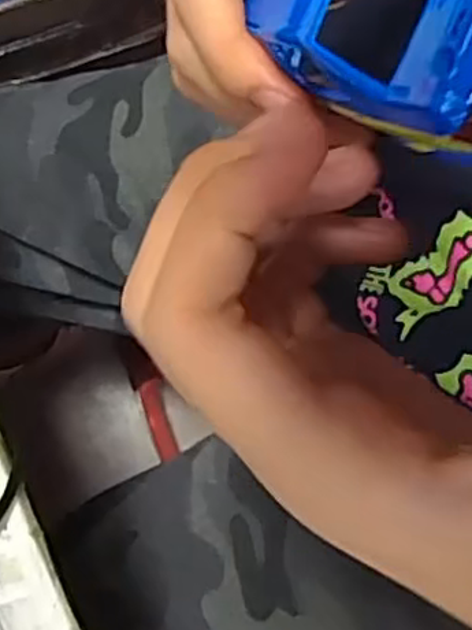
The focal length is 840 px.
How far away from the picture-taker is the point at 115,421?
1.023 m

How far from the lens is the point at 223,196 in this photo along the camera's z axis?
131 millimetres

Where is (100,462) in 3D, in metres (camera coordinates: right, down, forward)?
(-0.163, 0.173, 1.010)

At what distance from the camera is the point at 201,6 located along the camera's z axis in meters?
0.173

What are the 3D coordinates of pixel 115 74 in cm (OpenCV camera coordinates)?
(-7.7, -15.4, 52.2)

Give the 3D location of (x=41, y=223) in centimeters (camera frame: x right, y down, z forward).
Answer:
(-12.0, -5.6, 50.5)

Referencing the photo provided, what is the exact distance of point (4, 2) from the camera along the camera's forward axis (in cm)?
49.9

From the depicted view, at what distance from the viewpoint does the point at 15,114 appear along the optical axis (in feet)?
1.669

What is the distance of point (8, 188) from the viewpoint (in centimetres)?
49.5

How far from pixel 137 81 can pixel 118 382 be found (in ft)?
1.869

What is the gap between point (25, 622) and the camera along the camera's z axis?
0.895ft

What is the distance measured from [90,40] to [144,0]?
5.0cm

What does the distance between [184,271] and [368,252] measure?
2.09 inches

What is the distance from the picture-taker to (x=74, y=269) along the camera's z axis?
528 mm

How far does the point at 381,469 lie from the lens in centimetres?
13.1
